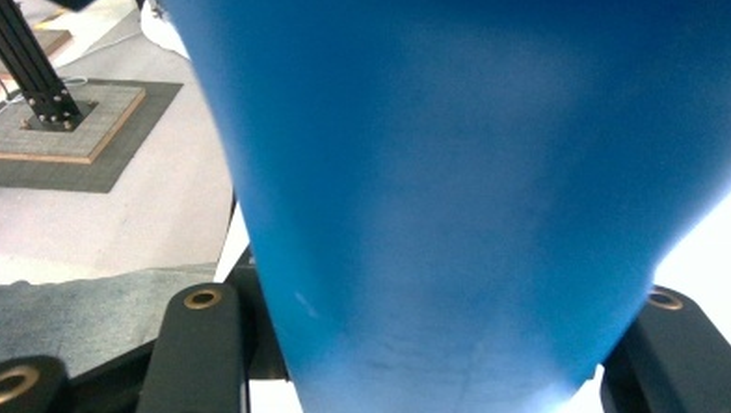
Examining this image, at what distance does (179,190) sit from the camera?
1.148 meters

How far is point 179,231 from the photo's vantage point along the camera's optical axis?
3.438ft

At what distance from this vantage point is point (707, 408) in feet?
0.173

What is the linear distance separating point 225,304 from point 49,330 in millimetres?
310

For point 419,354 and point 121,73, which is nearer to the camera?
point 419,354

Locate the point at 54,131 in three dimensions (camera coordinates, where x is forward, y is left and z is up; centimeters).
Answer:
(127.8, 98.6, 24.0)

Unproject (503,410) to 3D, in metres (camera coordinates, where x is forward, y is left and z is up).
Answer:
(0.073, -0.025, -0.037)

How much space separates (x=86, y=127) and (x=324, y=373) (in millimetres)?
1541

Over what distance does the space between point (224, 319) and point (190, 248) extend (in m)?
1.031

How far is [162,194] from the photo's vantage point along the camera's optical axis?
44.71 inches

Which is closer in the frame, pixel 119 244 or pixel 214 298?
pixel 214 298

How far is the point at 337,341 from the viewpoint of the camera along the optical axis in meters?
0.066

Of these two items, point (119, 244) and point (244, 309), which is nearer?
point (244, 309)

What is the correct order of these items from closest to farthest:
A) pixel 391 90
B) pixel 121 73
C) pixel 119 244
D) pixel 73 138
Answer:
pixel 391 90
pixel 119 244
pixel 73 138
pixel 121 73

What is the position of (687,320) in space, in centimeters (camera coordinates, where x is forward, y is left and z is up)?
(6.9, -5.5, -2.0)

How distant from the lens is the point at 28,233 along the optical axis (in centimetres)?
103.8

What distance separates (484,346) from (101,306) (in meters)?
0.344

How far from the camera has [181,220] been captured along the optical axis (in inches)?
42.28

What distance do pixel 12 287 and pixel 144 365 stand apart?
1.196 ft

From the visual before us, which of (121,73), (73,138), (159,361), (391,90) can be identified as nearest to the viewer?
(391,90)

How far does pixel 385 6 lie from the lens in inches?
1.33

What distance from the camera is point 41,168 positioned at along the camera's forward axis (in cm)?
119.7

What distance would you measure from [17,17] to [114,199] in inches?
22.93
